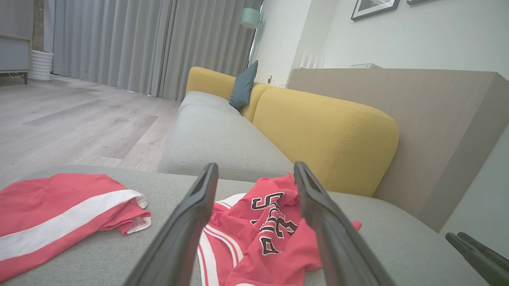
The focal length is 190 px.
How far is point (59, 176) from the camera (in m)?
0.303
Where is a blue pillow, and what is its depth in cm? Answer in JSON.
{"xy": [244, 80], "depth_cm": 195.3}
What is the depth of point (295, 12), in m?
2.029
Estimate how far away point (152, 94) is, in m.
3.341
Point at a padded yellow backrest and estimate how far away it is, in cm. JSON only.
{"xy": [331, 132], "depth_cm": 77.3}
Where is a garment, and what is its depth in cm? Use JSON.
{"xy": [66, 205], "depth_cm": 26.2}
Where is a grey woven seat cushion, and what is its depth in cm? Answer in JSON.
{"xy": [216, 137], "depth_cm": 85.3}
